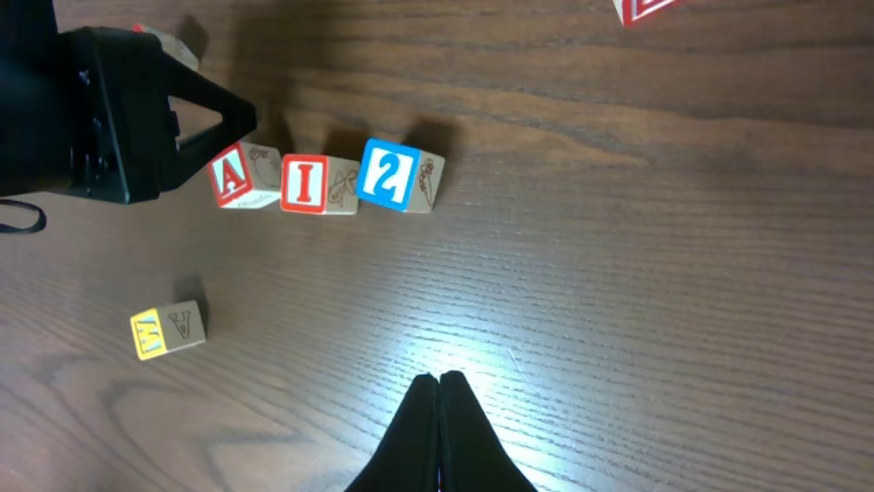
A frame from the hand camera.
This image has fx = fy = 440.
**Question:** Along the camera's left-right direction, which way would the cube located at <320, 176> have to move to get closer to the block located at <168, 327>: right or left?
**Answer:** Left.

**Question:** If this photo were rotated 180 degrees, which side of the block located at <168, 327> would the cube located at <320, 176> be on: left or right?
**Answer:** Left.

